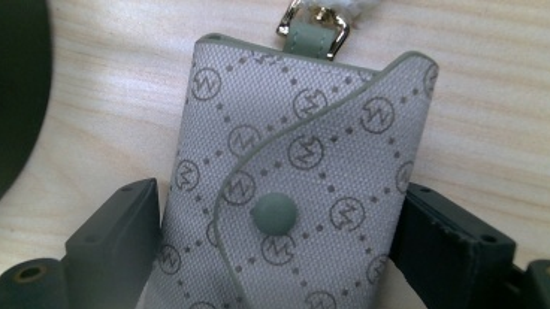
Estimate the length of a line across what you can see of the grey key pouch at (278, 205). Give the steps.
Physical size: about 5.8 cm
Opposite edges: (171, 183), (394, 229)
Size in pixels = sqrt((394 - 171)^2 + (229 - 183)^2) = 228 px
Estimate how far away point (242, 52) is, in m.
0.08
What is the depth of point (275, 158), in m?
0.07
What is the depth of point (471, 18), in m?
0.09
